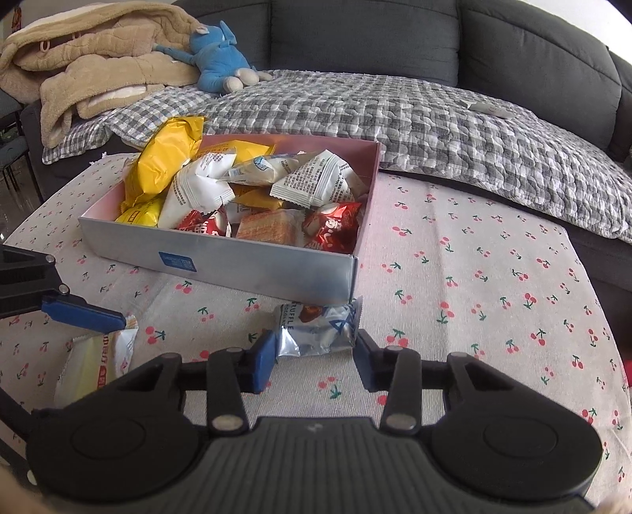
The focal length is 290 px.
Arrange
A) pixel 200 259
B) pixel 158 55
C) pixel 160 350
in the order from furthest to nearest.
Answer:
pixel 158 55, pixel 200 259, pixel 160 350

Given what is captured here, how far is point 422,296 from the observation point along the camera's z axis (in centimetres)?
19.7

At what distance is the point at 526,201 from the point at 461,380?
1.059 ft

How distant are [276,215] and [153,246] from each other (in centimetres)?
9.5

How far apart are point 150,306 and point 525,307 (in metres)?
0.285

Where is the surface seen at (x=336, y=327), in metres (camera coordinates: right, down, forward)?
(0.011, 0.030, 0.146)

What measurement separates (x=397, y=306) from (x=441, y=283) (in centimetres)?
4.4

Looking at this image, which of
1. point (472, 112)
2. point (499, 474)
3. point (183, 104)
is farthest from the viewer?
point (183, 104)

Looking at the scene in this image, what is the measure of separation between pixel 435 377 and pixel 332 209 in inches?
5.41

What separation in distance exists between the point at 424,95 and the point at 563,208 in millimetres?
302

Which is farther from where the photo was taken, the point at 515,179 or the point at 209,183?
the point at 515,179

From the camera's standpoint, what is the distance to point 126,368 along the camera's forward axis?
14.9 centimetres

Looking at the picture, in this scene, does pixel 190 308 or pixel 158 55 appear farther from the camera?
pixel 158 55

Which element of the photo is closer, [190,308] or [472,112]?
[190,308]

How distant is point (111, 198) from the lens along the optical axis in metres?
0.239

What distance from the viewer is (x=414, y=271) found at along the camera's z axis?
21.5 centimetres

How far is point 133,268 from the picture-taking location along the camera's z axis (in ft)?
0.738

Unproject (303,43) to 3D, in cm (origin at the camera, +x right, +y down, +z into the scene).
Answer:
(-2.8, -64.5, 66.1)

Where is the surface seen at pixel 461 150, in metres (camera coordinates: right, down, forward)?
(0.177, -0.141, 0.299)

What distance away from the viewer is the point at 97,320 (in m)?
0.146

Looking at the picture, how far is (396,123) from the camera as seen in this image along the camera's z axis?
32.4 cm

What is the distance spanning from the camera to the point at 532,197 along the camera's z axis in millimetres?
279

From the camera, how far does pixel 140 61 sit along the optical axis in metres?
0.555
